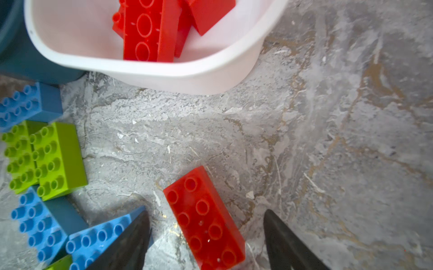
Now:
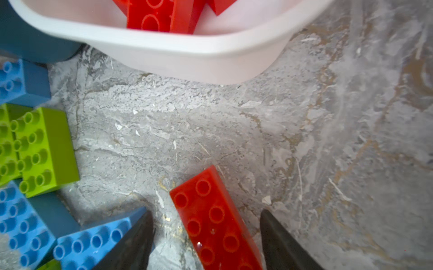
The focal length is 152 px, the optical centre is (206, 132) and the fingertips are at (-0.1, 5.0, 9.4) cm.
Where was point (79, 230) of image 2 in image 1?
[87, 228]
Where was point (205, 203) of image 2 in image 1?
[193, 198]
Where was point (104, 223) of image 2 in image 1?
[109, 220]
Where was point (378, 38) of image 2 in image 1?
[340, 47]
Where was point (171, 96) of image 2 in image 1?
[164, 107]
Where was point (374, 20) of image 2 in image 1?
[335, 32]
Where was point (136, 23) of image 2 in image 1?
[130, 51]
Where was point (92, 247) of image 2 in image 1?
[98, 241]
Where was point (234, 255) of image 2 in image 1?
[218, 242]
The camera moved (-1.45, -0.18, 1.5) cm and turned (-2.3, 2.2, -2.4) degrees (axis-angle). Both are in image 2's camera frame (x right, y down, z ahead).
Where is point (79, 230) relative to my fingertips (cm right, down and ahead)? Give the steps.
Match in image 1: (87, 228)
Lens distortion: small
Corrected for the turn = (87, 228) rotated by (2.3, -2.2, 2.4) degrees = (76, 217)
Disparity in y = 217 − 230 = -13 px
Pixels from centre = 217 − 132 = 85 px
Depth = (focal length × move down − pixels from centre × move ahead) ÷ disparity = (152 × (-0.18) − 85 × 1.5) ÷ (-13) = (-27.36 − 127.5) ÷ (-13) = -154.86 ÷ (-13) = 11.9 cm
Right of the camera ≈ -10.0 cm
Down from the camera ≈ 7.3 cm
From the fingertips = (right, down, depth) − fingertips = (-10.0, 7.3, 11.9) − (-0.1, 5.0, 9.4) = (-9.9, 2.3, 2.5) cm
Would the fingertips close on that exact spot? no
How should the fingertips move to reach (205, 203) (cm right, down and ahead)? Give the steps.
Match in image 1: (193, 198)
Lens distortion: small
Corrected for the turn = (193, 198) rotated by (2.3, -2.2, 2.4) degrees = (185, 190)
Disparity in x = 185 − 205 = -20 px
Pixels from centre = 185 − 206 = -21 px
Depth = (focal length × move right − pixels from centre × move ahead) ÷ disparity = (152 × (-1.45) − (-21) × 1.5) ÷ (-20) = (-220.4 − (-31.5)) ÷ (-20) = -188.9 ÷ (-20) = 9.4 cm
Right of the camera ≈ 0.0 cm
Down from the camera ≈ 4.2 cm
From the fingertips = (right, down, depth) − fingertips = (0.0, 4.2, 9.4) − (-0.1, 5.0, 9.4) = (0.1, -0.8, 0.0) cm
Would the fingertips close on that exact spot? yes
